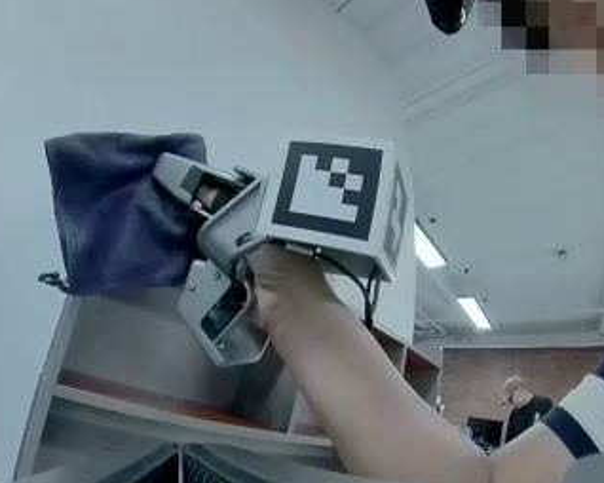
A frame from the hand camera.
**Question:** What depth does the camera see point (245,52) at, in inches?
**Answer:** 28.4 in

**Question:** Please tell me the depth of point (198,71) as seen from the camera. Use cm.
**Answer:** 57.8 cm

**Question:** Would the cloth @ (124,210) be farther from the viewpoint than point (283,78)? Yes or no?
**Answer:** no

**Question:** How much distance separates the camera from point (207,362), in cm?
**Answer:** 41.2 cm

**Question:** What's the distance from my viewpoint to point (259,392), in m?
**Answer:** 0.406 m

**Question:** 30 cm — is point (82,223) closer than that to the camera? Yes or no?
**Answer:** yes

